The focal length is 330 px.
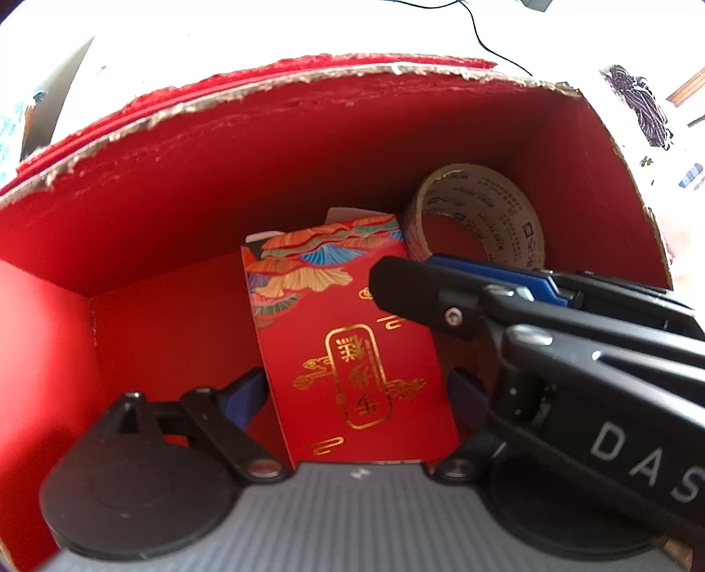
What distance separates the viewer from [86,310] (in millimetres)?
179

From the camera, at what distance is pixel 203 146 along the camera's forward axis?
11.6 centimetres

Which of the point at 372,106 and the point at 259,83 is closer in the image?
the point at 259,83

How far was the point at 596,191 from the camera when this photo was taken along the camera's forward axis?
0.447ft

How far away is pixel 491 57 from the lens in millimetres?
321

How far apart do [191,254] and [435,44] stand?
1.183 feet

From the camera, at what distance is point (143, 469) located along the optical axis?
50 mm

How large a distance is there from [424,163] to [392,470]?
170 mm

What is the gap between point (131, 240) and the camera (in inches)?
6.08

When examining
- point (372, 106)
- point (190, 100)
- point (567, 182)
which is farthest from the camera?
point (567, 182)

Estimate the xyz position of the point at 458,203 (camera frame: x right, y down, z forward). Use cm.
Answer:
(6.9, -6.2, 22.1)

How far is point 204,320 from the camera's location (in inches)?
7.76

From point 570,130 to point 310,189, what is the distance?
0.497 feet

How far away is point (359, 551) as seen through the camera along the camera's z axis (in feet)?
0.127

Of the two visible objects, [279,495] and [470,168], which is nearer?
[279,495]

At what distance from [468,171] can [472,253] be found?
6.6 cm

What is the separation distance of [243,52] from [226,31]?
0.061 metres

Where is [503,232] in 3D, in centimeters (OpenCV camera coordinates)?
(10.0, -4.1, 21.3)

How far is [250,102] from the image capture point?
10.4 cm

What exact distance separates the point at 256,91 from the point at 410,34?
0.332 meters

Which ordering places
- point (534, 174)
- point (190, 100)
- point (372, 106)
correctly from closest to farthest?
point (190, 100) < point (372, 106) < point (534, 174)

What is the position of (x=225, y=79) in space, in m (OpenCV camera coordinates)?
(-0.051, -0.079, 0.097)

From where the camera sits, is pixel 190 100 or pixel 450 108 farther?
pixel 450 108
